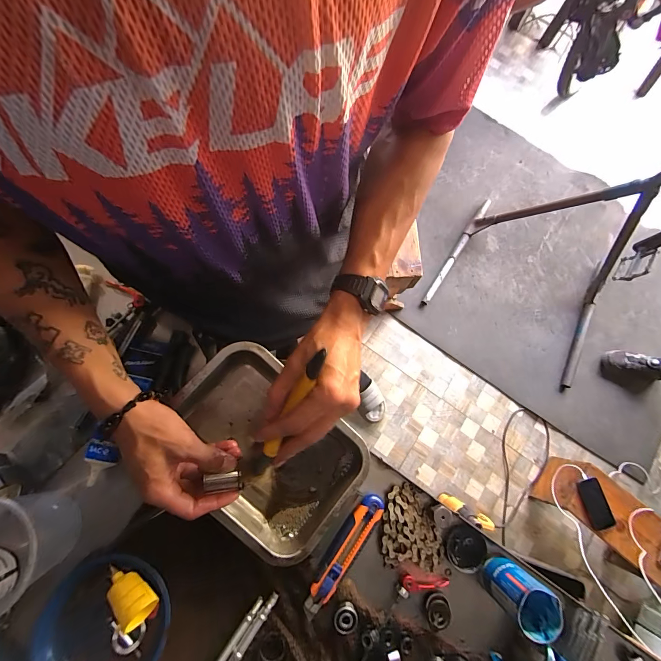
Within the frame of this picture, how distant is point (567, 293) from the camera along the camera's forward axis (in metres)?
1.606

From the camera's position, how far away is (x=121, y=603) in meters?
0.367

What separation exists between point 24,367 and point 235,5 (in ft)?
1.716

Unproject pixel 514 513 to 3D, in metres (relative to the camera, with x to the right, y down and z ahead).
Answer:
(0.748, 0.743, 1.308)

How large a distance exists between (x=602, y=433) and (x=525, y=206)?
3.751 ft

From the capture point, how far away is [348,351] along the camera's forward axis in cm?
32.5

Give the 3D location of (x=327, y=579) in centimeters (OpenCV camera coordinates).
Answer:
(-0.4, 31.5, 40.9)

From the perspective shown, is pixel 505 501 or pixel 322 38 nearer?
pixel 322 38

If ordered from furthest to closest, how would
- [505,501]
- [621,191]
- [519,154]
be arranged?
[519,154]
[505,501]
[621,191]

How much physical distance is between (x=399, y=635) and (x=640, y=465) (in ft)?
5.219

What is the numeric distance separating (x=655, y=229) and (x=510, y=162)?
76.5cm

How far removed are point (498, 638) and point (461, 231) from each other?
1541 mm

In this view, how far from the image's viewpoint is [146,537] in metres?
0.425

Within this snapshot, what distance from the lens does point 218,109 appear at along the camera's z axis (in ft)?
0.604

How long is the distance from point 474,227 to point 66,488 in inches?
67.46

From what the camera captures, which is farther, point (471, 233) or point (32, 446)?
point (471, 233)

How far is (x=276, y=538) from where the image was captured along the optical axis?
1.396 ft

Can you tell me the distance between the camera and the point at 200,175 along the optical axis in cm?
21.4

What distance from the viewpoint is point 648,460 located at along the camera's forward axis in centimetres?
141.7

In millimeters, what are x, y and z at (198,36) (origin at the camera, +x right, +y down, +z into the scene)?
(-63, -140, 153)

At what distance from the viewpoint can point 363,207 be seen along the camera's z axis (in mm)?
363

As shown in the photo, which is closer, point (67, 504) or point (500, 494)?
point (67, 504)

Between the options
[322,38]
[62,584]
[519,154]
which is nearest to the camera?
[322,38]
